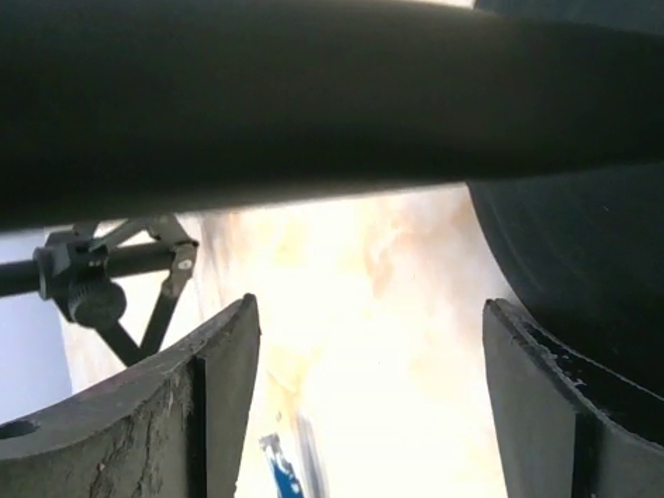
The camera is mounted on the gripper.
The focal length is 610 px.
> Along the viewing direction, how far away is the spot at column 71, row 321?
Its depth is about 26.8 centimeters.
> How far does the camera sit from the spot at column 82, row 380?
I'd say 67.3 centimeters.
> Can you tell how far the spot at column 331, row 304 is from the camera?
21.7 centimeters from the camera.
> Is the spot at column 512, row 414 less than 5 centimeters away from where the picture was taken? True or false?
false
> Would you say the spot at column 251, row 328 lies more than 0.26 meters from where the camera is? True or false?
false
